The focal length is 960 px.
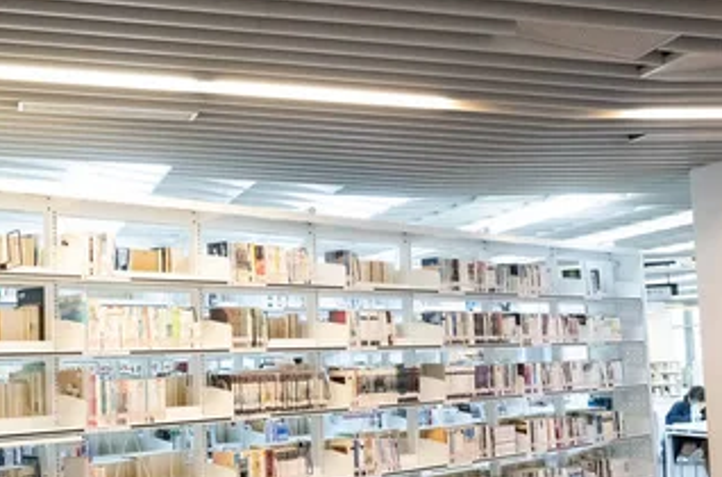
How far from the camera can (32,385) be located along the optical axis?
5081 millimetres

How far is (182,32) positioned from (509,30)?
1487 mm

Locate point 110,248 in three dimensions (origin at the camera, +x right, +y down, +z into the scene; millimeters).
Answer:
(-1443, 58, 5400)

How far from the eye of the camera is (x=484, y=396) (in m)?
7.92

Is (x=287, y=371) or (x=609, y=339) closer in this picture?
(x=287, y=371)

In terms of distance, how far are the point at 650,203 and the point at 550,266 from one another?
190 cm

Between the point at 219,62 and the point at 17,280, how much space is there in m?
1.61

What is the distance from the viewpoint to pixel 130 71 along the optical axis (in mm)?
4759

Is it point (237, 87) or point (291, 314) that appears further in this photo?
point (291, 314)

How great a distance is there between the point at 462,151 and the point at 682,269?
11415 millimetres

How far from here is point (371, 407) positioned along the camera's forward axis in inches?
275

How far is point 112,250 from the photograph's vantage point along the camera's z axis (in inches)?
214

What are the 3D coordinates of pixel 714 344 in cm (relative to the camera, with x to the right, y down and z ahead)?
(270, 82, 764)

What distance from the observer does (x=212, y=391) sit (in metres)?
5.94

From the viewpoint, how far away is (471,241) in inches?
325

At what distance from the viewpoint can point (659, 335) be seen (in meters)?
22.4

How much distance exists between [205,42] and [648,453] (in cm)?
682

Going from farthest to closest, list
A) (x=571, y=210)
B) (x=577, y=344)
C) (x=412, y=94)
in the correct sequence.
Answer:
(x=571, y=210) → (x=577, y=344) → (x=412, y=94)

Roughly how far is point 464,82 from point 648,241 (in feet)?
29.3

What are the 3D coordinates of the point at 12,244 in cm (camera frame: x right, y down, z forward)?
(-187, 3, 498)

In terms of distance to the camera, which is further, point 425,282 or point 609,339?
point 609,339

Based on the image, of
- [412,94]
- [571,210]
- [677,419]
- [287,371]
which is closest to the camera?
[412,94]

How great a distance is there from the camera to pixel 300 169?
23.9 feet
